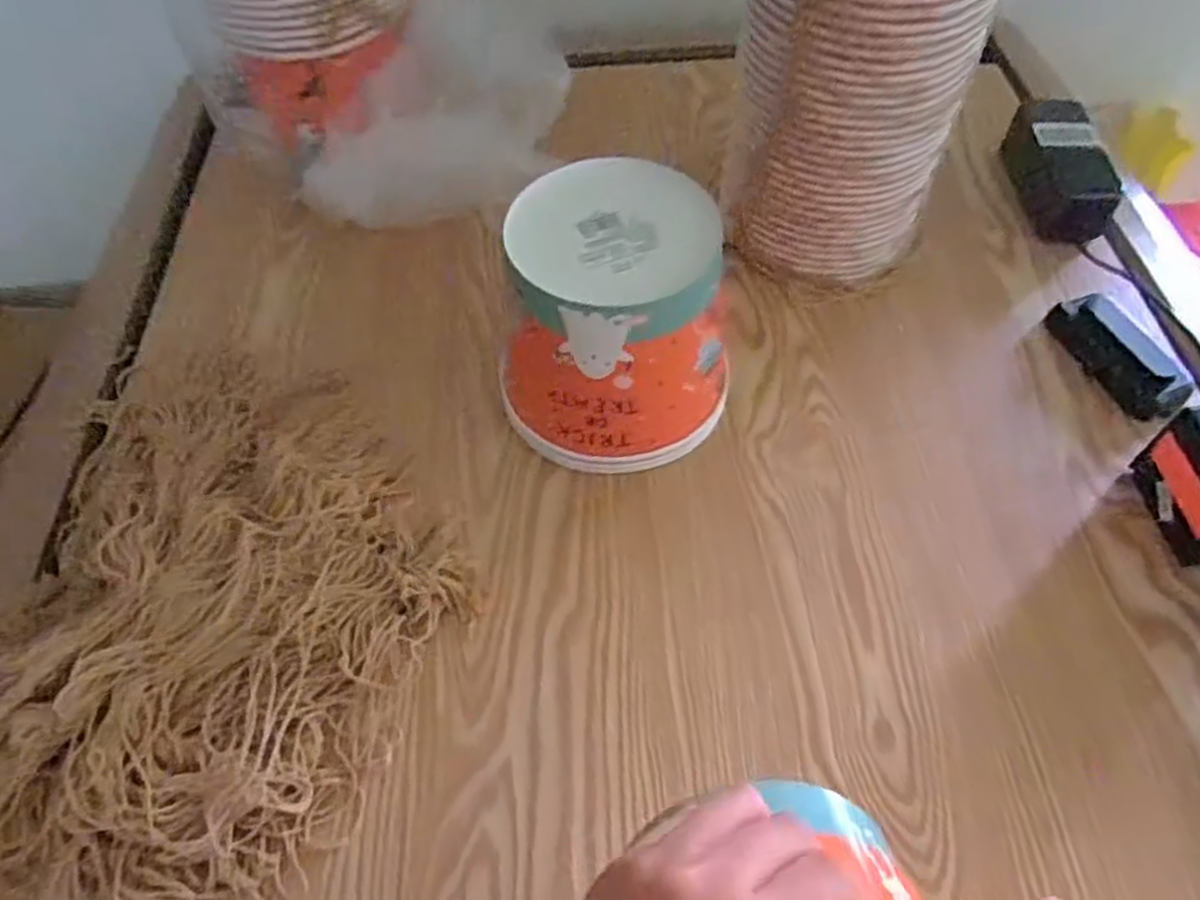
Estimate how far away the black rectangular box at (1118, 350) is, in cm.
58.5
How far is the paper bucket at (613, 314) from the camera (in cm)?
51.8
